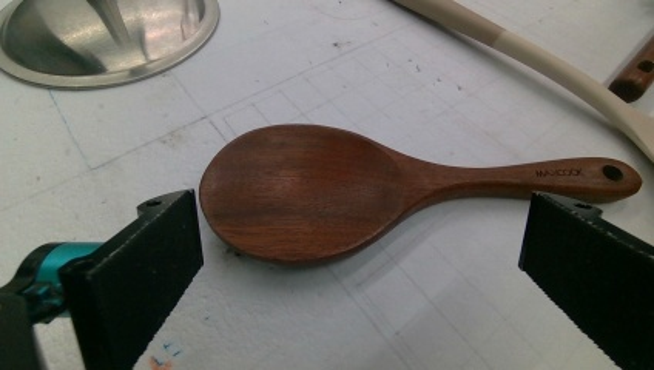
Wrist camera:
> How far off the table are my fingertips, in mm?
Roughly 43 mm.
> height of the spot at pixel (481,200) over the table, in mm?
Roughly 0 mm.
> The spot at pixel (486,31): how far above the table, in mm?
Roughly 16 mm.
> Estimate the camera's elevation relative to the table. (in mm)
Roughly 141 mm.
